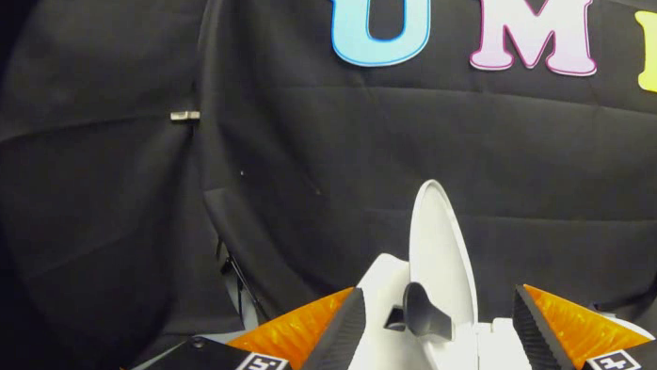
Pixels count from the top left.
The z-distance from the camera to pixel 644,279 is 65.1 cm.
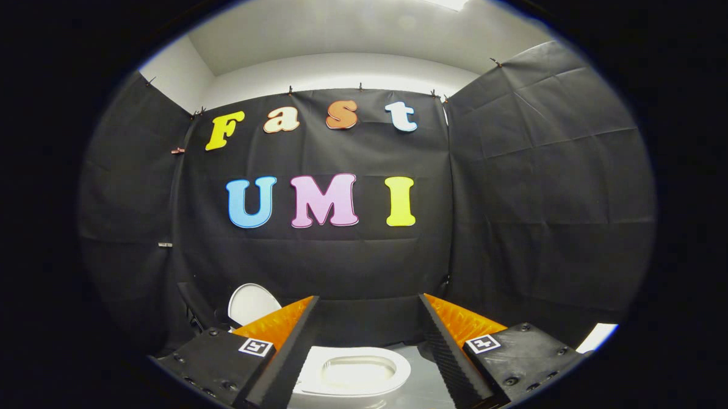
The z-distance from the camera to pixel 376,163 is 104.9 cm.
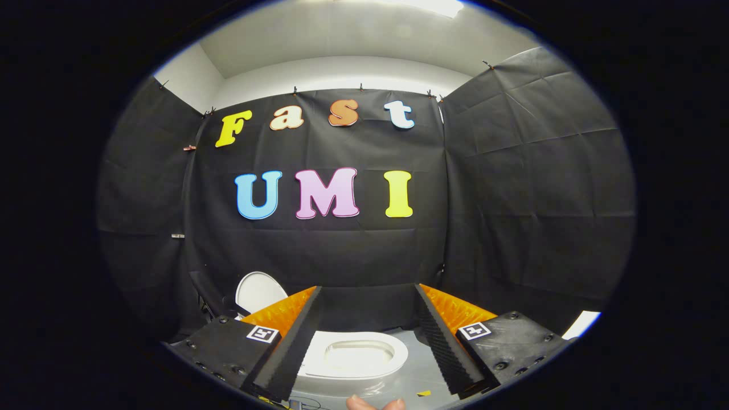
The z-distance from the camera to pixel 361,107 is 100.5 cm.
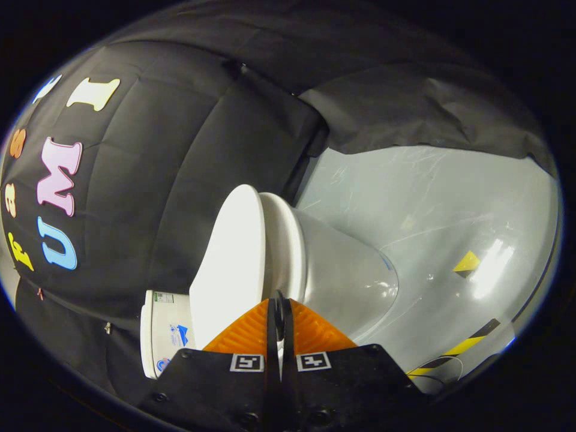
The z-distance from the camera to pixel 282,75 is 64.2 cm.
